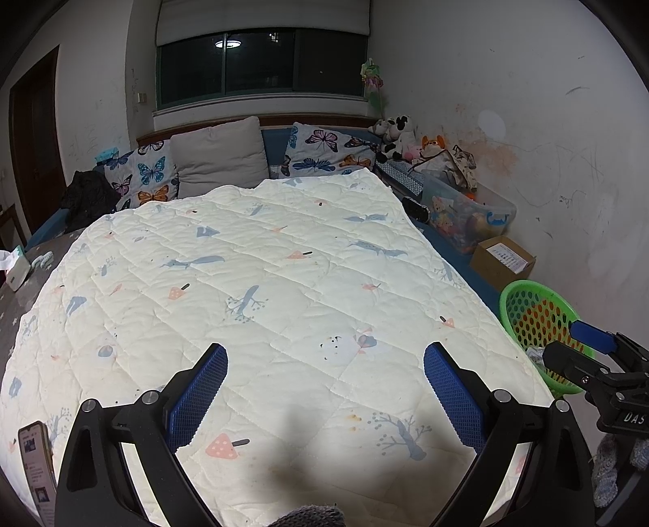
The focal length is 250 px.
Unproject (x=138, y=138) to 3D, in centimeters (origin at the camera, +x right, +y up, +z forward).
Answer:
(-148.1, 110.1, 134.9)

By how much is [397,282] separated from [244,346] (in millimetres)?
210

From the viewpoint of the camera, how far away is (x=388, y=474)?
0.145 metres

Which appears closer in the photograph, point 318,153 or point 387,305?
point 387,305

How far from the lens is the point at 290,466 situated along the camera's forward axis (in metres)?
0.150

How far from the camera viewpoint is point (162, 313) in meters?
0.260

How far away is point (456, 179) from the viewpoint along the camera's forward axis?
3.647 ft

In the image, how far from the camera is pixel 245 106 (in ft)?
5.849

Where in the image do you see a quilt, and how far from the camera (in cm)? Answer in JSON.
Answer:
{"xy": [263, 283], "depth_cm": 31.2}

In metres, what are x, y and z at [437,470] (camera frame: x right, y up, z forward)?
(0.094, -0.160, 0.143)

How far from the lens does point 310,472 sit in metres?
0.148

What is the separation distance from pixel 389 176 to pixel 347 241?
1.298 m

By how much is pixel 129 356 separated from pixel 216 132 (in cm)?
150.4

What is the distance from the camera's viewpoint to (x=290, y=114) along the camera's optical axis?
5.440 ft

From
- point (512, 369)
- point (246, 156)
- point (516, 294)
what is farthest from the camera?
point (246, 156)

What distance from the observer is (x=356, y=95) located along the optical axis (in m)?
2.014

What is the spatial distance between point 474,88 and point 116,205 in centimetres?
223.8

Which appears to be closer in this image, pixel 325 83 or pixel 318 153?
pixel 318 153
